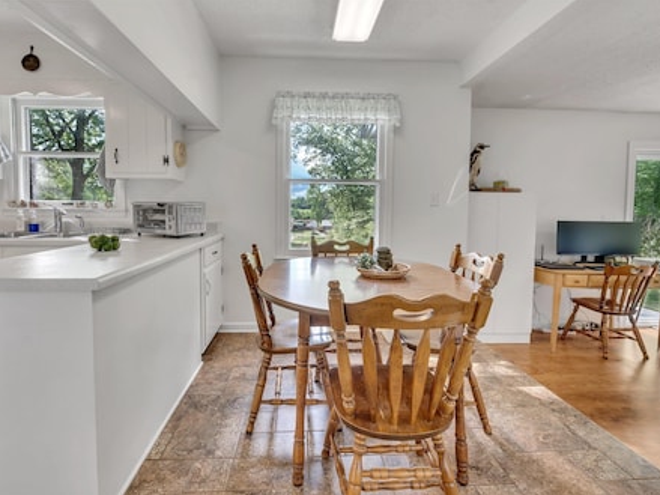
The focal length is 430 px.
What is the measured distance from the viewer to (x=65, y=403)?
1.35 m

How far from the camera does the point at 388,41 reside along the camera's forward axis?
3265 mm

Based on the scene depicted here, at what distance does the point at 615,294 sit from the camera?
12.0ft

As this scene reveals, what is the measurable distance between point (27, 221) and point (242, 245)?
1.70 m

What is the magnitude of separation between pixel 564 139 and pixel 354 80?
2.31 m

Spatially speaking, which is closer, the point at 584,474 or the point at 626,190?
the point at 584,474

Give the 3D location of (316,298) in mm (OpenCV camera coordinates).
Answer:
(-54, 192, 1624)

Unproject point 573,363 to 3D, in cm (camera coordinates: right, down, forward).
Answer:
(188, 90, 344)

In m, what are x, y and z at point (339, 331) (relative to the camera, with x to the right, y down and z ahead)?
(0.02, 0.25, 1.26)

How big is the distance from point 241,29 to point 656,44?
8.88ft

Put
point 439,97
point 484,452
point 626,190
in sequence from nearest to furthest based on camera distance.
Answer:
point 484,452 < point 439,97 < point 626,190

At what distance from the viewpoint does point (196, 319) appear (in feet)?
8.97

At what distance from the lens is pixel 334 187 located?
3819 millimetres

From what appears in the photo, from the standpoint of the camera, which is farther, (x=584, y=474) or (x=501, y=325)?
(x=501, y=325)

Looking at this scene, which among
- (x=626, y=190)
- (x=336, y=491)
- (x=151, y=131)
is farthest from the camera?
(x=626, y=190)

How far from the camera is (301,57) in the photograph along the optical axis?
142 inches

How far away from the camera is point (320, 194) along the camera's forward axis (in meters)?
3.81

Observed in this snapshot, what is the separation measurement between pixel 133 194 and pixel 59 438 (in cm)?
255

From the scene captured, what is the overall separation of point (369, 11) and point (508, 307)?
2.75 metres

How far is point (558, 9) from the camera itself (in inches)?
90.1

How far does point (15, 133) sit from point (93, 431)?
122 inches

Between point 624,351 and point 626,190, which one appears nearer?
point 624,351

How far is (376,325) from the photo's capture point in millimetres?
1258
